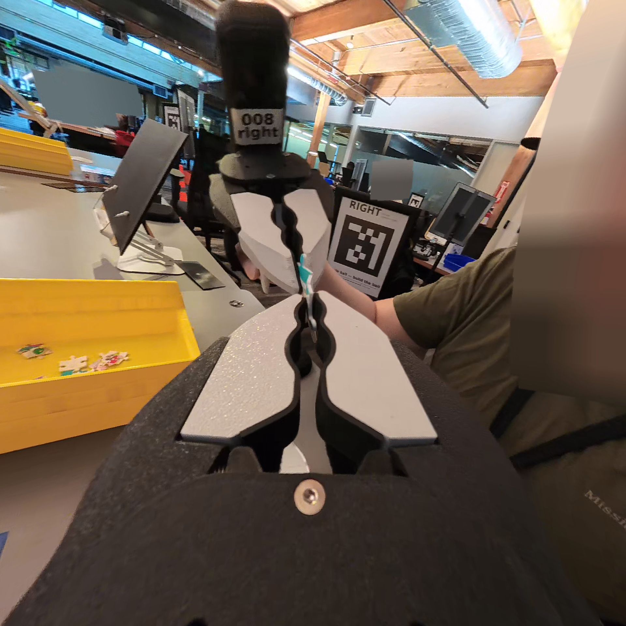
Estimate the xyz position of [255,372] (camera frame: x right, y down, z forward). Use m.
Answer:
(-0.018, 0.018, 0.081)

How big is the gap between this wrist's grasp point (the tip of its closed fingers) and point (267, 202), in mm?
86

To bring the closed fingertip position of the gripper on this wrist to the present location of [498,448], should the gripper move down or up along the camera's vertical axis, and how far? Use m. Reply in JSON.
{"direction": "down", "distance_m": 0.041}

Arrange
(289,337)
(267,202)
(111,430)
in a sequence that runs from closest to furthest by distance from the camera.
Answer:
(289,337) < (267,202) < (111,430)

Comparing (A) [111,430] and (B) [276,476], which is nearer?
(B) [276,476]

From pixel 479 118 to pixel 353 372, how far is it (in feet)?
22.205

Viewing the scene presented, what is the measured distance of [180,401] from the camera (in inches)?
2.81

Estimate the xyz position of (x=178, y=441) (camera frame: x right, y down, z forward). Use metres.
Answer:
(-0.032, 0.030, 0.062)

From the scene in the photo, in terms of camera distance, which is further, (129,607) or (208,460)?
(208,460)

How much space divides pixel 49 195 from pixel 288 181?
140.9 cm

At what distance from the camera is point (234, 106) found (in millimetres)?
190

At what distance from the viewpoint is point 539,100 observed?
419.5 cm

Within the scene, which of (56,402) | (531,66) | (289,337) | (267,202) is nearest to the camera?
(289,337)

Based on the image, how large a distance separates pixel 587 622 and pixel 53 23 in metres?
7.542

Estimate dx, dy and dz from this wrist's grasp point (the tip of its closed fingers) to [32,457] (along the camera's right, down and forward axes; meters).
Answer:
(-0.287, 0.157, 0.126)

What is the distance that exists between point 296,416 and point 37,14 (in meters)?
7.511

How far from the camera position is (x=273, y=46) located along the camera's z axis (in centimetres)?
16.2

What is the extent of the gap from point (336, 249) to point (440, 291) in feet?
1.539

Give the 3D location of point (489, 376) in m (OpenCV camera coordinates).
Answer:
(0.230, 0.082, 0.342)

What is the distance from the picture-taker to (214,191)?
0.618 ft

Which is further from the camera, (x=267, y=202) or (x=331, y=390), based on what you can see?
(x=267, y=202)

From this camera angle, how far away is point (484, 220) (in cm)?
370.4

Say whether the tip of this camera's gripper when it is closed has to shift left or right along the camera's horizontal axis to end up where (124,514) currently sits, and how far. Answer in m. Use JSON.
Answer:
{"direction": "left", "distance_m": 0.035}

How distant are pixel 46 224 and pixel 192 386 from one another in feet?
3.728

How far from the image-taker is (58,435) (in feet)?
0.930

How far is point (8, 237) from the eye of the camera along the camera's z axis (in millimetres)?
694

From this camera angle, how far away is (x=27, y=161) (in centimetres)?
122.6
